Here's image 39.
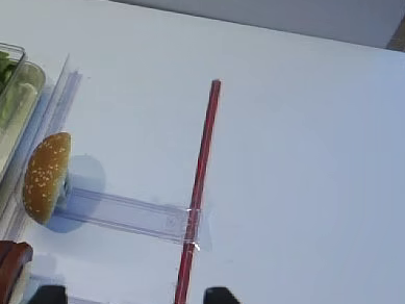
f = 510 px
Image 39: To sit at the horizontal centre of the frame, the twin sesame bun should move right.
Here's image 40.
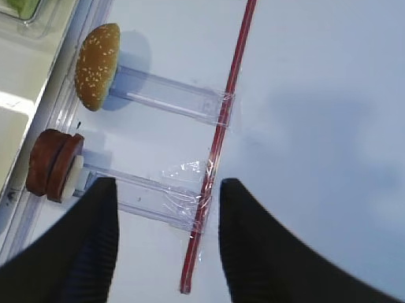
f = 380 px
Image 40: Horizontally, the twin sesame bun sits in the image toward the left.
